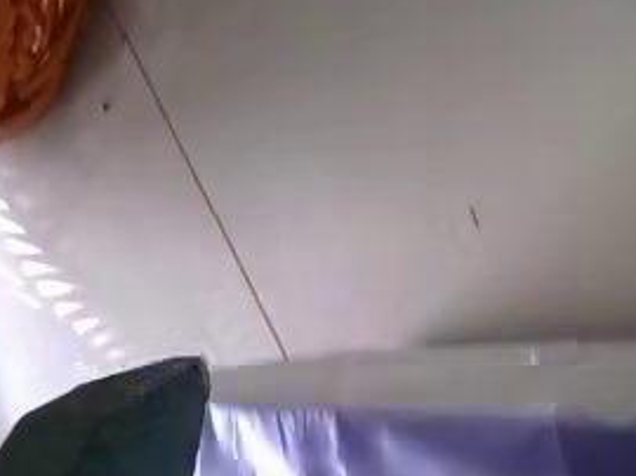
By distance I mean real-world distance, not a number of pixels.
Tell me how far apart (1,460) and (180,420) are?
0.028m

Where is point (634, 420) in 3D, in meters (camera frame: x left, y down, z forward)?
(-0.025, 0.015, 0.071)

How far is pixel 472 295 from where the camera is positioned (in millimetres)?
153

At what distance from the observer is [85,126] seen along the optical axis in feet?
0.842

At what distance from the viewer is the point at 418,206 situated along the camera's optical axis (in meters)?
0.162

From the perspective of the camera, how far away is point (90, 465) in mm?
74

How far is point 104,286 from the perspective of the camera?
0.254 m

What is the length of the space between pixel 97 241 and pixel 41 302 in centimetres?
4.2

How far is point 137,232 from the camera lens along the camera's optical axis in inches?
9.42

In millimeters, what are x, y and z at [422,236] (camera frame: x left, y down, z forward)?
(-18, 0, 161)

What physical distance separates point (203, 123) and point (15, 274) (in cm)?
11.4

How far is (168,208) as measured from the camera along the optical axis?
227mm

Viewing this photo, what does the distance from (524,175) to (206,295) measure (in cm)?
9.7

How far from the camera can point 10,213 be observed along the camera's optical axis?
29.8 cm

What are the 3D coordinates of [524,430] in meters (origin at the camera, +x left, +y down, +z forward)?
(-0.017, 0.016, 0.073)

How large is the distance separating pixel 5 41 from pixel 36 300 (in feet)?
0.289

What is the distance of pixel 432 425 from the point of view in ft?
0.263
